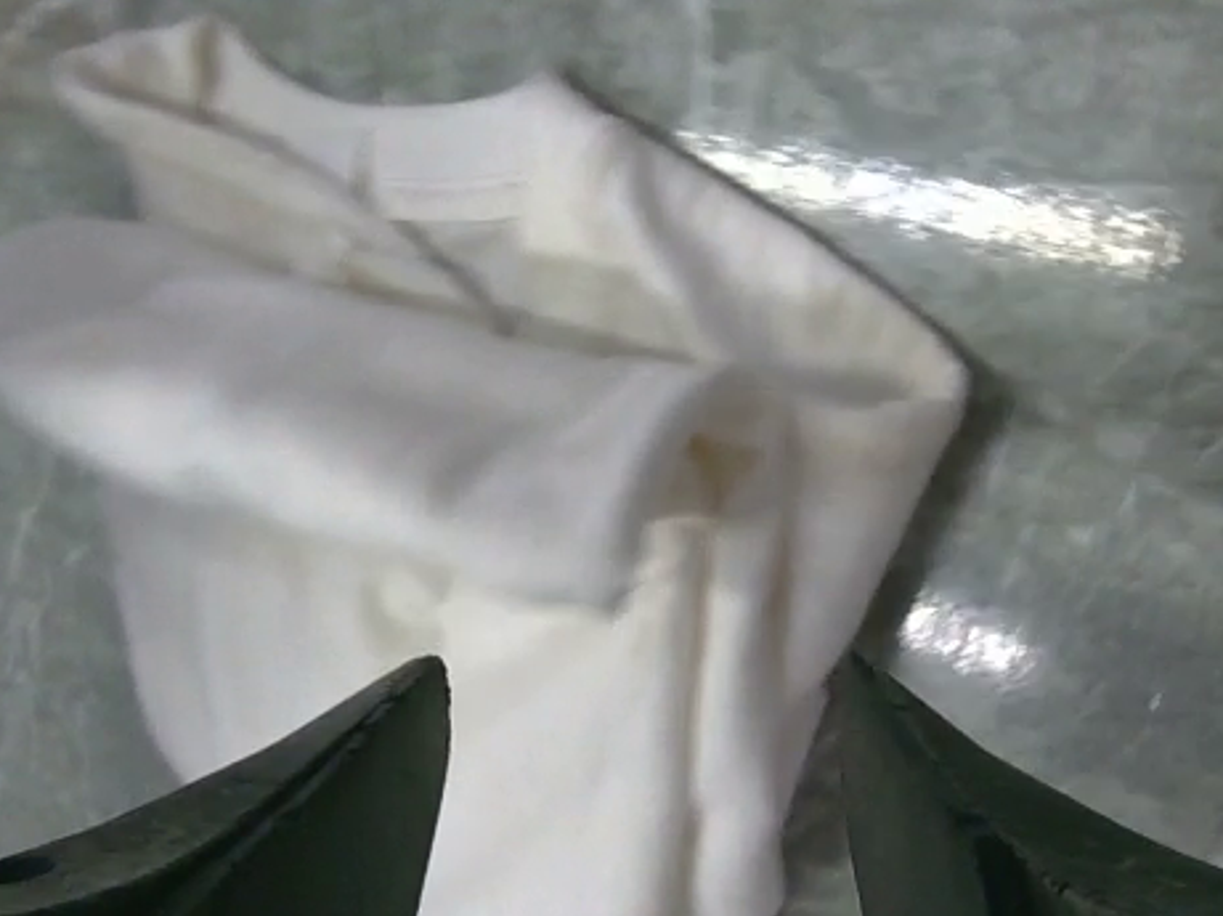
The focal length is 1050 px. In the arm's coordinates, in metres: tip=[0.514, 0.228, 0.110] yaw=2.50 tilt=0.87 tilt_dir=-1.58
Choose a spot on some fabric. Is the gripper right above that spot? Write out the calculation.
Fabric: at (476, 386)
Spot straight below the gripper: (841, 593)
Error right in the picture ≈ -0.058 m
Error up in the picture ≈ 0.039 m
Picture right, in the arm's axes = (cos(yaw), sin(yaw)) = (cos(2.50), sin(2.50)) = (-0.801, 0.598)
Picture up, in the arm's axes = (-sin(yaw), cos(yaw)) = (-0.598, -0.801)
Move = error right × picture right + error up × picture up = -0.058 × (-0.801, 0.598) + 0.039 × (-0.598, -0.801) = (0.023, -0.066) m
Target = tip + move = (0.514, 0.228) + (0.023, -0.066) = (0.537, 0.162) m
Length of the move = √(0.023² + (-0.066)²) = 0.070 m
Lined up (within 0.02 m)? 0.070 ≥ 0.02, so no
